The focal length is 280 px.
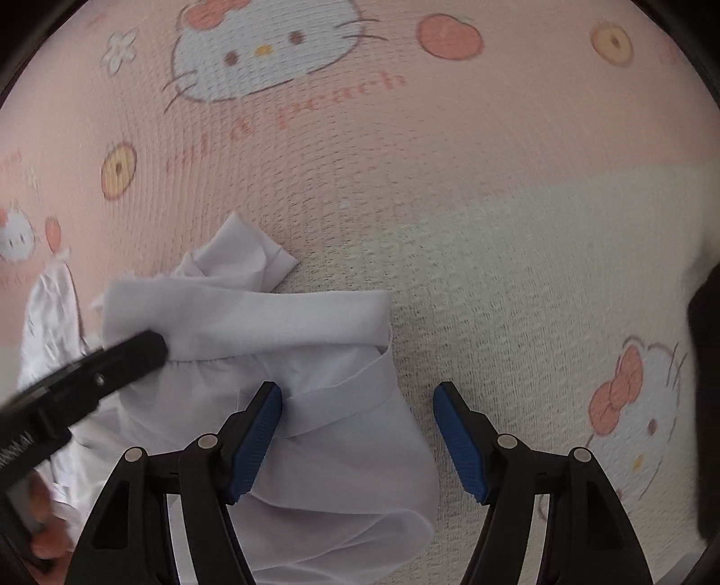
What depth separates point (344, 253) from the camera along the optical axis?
0.503 ft

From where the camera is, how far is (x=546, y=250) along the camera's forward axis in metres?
0.14

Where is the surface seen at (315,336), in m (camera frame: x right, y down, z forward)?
(-0.019, 0.012, 0.115)

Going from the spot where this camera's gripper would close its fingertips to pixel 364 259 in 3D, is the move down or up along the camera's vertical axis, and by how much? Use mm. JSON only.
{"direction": "up", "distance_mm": 63}

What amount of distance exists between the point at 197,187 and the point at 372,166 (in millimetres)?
141

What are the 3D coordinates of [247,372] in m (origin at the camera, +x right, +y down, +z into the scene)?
(-0.054, 0.031, 0.123)

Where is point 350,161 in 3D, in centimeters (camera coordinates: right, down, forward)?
(-0.6, -9.7, 16.4)

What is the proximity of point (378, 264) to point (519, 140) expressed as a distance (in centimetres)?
14.9

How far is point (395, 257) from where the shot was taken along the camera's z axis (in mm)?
149

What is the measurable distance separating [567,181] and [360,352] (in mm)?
184

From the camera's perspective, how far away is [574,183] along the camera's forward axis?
13.8 centimetres

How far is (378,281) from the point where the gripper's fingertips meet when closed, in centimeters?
5.5

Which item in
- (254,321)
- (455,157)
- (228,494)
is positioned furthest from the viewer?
(455,157)

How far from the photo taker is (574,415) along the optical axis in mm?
113

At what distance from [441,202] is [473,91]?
0.446 feet

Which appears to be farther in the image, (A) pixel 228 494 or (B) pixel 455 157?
(B) pixel 455 157

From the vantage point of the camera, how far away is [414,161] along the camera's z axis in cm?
16.0

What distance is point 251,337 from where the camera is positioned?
118 mm

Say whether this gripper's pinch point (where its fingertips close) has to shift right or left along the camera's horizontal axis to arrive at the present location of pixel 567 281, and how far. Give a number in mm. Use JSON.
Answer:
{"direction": "right", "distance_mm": 121}

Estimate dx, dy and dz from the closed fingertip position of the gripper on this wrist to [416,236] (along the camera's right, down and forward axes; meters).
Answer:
(0.031, -0.077, 0.020)

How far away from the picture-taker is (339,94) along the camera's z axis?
0.18m

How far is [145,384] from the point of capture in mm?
115

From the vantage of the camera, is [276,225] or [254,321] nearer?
[254,321]

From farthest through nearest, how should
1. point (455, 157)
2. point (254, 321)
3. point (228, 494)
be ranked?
point (455, 157)
point (254, 321)
point (228, 494)

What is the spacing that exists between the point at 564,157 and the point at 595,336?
0.14 meters

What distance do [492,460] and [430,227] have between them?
12.2cm
